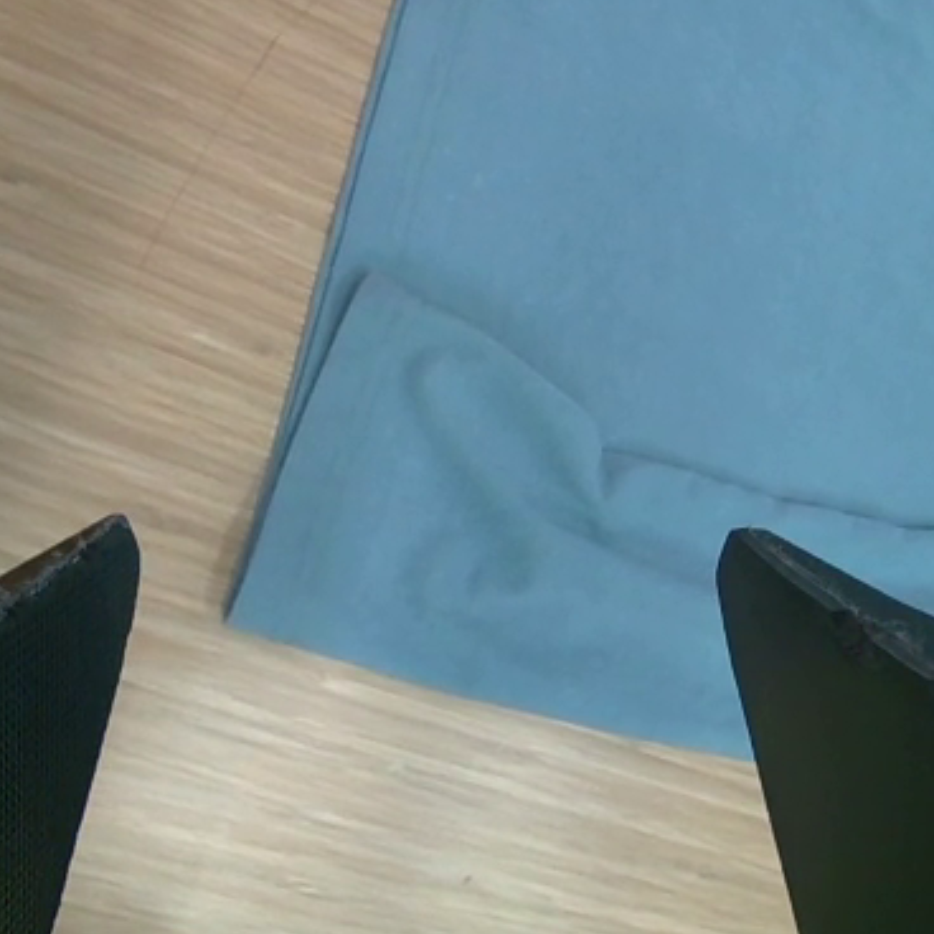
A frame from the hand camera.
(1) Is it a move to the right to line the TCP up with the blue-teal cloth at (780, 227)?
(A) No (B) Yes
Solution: (B) Yes
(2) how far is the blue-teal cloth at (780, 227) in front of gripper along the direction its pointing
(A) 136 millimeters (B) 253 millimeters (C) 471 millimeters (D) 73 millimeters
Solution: (B) 253 millimeters
